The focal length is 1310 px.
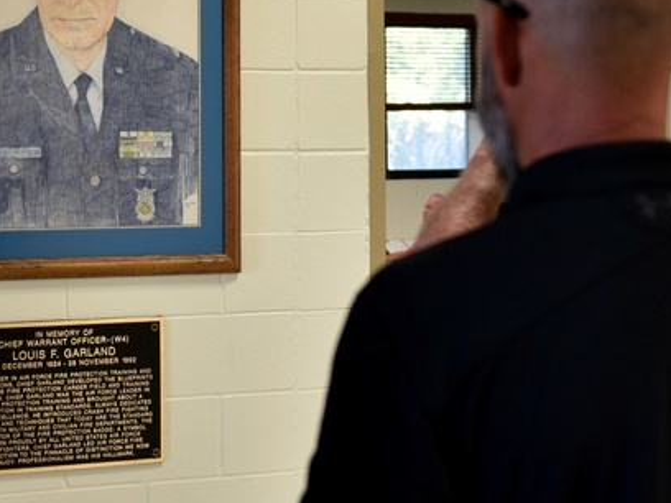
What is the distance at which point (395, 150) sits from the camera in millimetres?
7699

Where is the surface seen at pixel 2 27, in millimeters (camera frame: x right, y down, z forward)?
(-828, -562, 3209)

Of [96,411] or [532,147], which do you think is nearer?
[532,147]

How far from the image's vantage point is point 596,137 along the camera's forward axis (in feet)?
4.37

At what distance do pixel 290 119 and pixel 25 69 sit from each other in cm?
73

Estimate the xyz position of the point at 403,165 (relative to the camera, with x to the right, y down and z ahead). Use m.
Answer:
(0.39, -0.50, 7.78)

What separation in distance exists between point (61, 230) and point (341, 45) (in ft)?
3.03

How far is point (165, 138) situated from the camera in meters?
3.40

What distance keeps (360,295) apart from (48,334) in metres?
2.10

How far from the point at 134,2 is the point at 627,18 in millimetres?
2214

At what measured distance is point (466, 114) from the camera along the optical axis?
798 centimetres

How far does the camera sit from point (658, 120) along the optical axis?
1.37 m

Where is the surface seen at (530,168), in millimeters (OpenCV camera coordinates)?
(190, -82, 1334)

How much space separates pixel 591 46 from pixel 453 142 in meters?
6.64

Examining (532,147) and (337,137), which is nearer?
(532,147)

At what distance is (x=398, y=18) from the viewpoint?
794 centimetres

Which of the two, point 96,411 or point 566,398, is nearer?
point 566,398

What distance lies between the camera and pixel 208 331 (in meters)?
3.46

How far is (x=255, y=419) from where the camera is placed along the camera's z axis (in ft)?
11.6

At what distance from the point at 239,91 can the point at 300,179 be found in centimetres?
30

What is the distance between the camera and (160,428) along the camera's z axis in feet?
11.2
